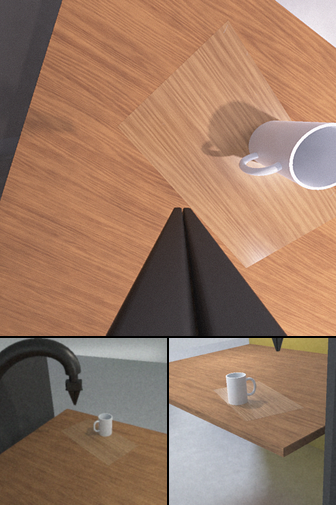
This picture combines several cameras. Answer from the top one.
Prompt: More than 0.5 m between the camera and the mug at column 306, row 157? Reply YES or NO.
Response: NO.

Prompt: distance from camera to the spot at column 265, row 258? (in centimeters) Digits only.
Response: 35.5

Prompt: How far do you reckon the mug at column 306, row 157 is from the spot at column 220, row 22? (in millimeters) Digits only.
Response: 232

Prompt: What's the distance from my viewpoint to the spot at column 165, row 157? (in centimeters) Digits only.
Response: 29.7

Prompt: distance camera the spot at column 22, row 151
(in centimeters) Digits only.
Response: 30.2

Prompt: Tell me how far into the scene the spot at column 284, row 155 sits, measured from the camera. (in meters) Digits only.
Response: 0.195

